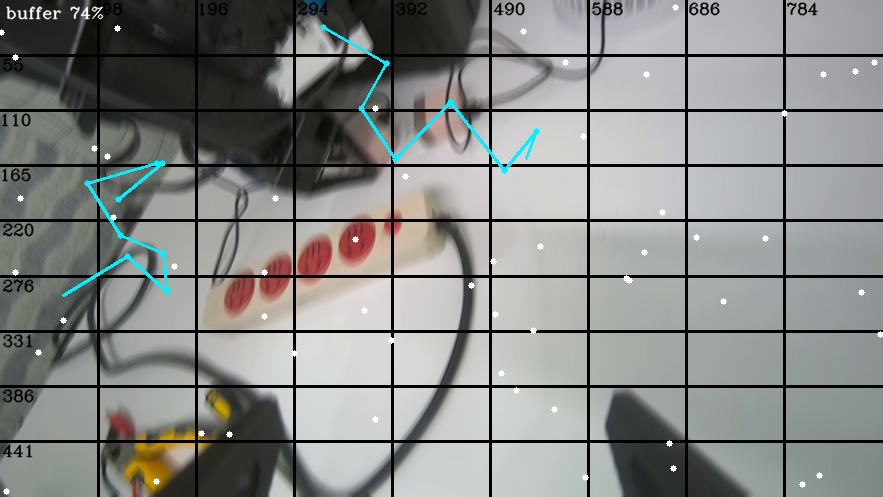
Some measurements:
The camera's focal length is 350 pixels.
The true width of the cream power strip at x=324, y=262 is 0.052 m.
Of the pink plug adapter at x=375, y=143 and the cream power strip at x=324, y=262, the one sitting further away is the pink plug adapter.
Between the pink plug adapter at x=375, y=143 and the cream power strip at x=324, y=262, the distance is 0.127 m.
